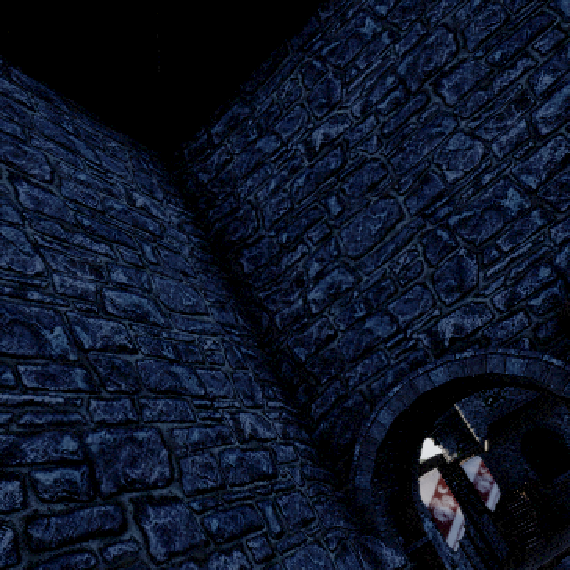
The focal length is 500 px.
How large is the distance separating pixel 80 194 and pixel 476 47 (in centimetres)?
519

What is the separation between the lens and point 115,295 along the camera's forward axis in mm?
5199

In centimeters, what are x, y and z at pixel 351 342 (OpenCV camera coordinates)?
(91, 81, 667)

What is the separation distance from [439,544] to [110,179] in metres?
6.96

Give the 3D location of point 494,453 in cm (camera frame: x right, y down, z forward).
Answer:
(1502, 1214, 3380)

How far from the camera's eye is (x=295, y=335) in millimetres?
7130

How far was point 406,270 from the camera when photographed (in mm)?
6498

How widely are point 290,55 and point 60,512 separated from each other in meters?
7.38

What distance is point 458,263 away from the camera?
6.18m

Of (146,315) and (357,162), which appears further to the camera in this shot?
(357,162)

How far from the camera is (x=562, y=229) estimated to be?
567 centimetres

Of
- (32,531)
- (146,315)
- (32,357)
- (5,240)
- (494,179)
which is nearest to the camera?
(32,531)

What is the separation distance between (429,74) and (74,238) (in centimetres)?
496

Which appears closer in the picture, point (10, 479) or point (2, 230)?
point (10, 479)

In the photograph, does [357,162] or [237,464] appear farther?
[357,162]

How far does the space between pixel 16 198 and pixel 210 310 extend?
8.27 feet

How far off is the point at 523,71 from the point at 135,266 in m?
5.18

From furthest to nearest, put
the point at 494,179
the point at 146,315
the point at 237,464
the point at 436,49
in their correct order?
1. the point at 436,49
2. the point at 494,179
3. the point at 146,315
4. the point at 237,464

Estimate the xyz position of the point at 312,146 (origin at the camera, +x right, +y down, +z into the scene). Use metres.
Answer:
(0.42, -1.95, 7.74)

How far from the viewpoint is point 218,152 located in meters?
8.69

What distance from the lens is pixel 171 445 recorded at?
4.30 metres

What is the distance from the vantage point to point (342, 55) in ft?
25.8

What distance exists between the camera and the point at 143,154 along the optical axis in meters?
8.43
